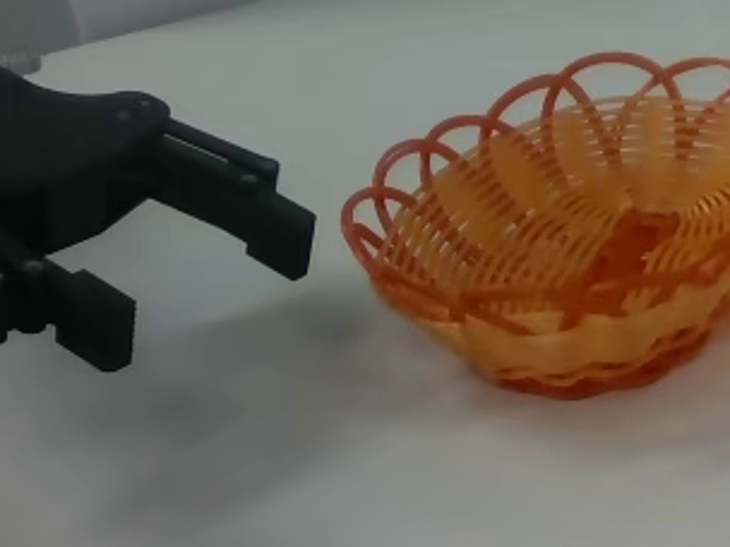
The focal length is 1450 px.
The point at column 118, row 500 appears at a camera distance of 39.4 cm.
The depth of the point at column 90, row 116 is 40.2 cm.
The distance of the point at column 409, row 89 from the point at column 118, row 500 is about 31.4 cm.
